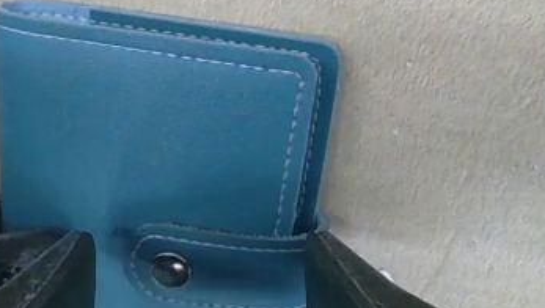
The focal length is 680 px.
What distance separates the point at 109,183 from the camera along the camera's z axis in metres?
0.154

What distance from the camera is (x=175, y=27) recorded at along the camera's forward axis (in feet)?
0.504

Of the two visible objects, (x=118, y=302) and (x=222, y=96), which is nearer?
(x=222, y=96)

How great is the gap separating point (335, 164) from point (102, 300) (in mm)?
67

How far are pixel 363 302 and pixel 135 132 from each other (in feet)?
0.227

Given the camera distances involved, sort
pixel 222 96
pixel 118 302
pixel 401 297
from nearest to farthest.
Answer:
pixel 401 297 → pixel 222 96 → pixel 118 302

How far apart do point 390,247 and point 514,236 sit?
0.093ft

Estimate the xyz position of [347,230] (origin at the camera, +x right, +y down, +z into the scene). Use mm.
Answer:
(18, 19, 170)

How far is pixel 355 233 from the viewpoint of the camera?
0.560ft

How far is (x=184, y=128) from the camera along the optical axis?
0.147 metres

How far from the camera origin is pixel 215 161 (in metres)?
0.149

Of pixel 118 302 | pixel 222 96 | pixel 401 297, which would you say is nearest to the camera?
pixel 401 297

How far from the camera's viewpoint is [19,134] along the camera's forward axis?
153 millimetres

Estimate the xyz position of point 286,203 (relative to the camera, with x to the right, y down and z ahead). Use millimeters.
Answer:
(3, 11, 151)

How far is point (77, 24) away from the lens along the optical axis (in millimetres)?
143

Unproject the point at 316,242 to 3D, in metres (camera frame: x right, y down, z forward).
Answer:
(0.008, 0.018, 0.137)

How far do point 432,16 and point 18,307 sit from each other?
10.1 cm

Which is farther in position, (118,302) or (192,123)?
(118,302)

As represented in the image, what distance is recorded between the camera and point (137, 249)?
0.155m

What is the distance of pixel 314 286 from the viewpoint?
0.135 m

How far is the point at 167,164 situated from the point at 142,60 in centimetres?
2.4

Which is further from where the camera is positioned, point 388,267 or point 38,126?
point 388,267

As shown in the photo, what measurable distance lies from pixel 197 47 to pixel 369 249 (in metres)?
0.068
